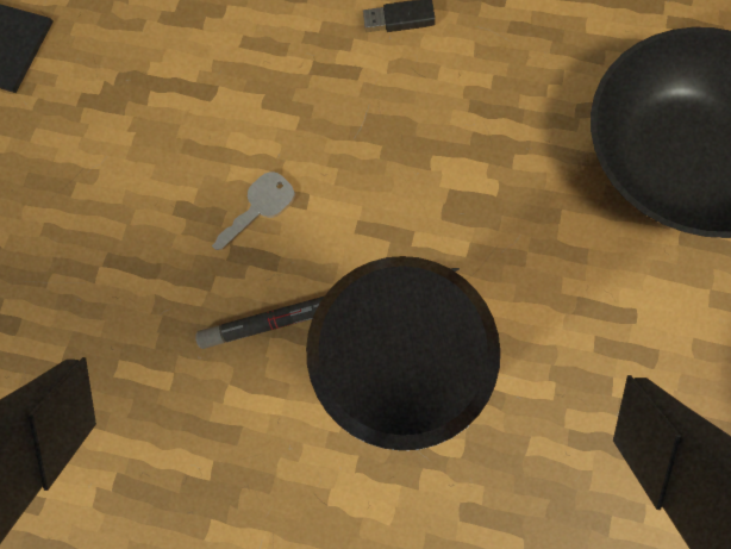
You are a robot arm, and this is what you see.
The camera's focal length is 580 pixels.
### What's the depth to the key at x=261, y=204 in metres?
about 0.309 metres

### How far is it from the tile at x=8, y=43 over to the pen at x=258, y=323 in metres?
about 0.233 metres

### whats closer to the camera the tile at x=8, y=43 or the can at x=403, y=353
the can

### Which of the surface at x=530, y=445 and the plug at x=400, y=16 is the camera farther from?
the plug at x=400, y=16

